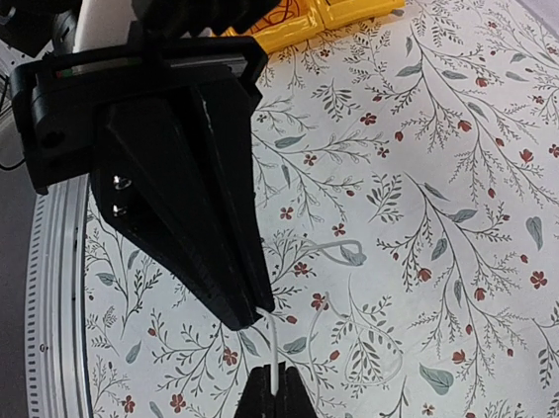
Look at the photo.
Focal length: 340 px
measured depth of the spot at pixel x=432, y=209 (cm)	28.8
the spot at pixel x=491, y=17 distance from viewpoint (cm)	36.2
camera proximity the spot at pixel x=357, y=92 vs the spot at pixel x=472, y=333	spot at pixel x=472, y=333
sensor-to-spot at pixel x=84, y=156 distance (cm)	12.2
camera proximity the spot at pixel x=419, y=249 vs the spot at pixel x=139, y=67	spot at pixel x=139, y=67
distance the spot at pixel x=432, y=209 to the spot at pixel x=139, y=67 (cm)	27.1
